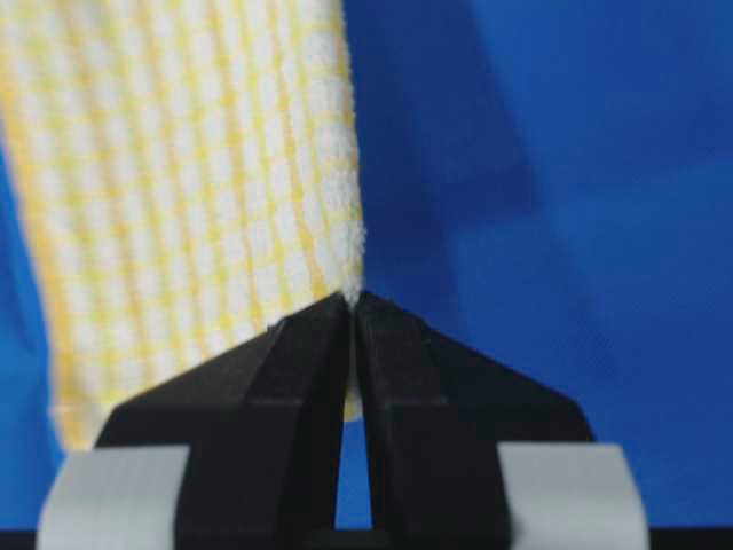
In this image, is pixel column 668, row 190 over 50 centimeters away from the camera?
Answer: no
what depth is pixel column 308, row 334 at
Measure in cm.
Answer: The distance from the camera to pixel column 308, row 334 is 12 centimeters.
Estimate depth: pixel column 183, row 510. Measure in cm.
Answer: The camera depth at pixel column 183, row 510 is 7 centimeters.
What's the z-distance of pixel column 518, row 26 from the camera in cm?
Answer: The camera sees pixel column 518, row 26 at a depth of 24 centimeters.
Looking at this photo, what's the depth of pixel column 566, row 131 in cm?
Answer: From the viewpoint of this photo, pixel column 566, row 131 is 24 centimeters away.
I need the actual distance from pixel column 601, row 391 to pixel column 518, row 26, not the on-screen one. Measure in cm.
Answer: A string stretched from pixel column 601, row 391 to pixel column 518, row 26 would measure 12 centimeters.
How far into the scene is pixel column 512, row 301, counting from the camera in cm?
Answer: In this image, the depth of pixel column 512, row 301 is roughly 23 centimeters.
